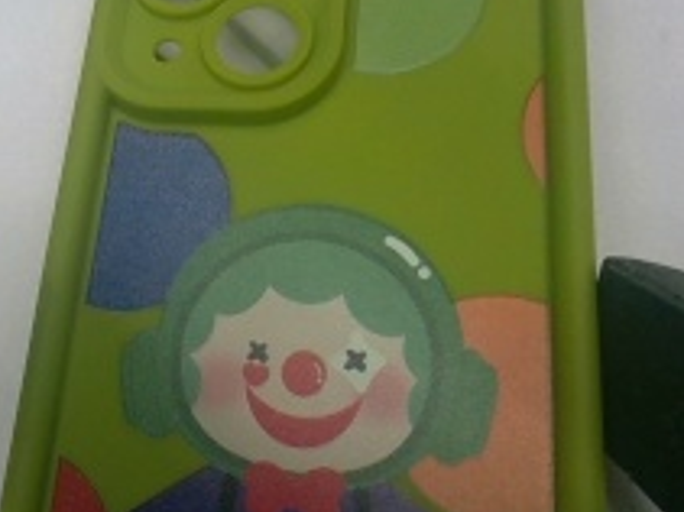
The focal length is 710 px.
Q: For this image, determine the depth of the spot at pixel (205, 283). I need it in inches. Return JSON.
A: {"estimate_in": 4.0}
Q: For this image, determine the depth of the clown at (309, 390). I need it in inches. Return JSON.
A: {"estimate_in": 3.7}
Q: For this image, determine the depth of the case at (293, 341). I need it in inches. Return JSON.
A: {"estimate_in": 3.8}
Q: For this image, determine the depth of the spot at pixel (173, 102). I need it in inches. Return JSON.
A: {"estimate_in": 4.3}
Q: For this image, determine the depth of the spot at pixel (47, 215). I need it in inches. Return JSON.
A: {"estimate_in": 4.3}
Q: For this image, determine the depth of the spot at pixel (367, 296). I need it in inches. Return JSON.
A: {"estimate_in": 4.0}
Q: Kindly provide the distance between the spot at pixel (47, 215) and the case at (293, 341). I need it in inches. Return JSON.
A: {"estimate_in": 1.8}
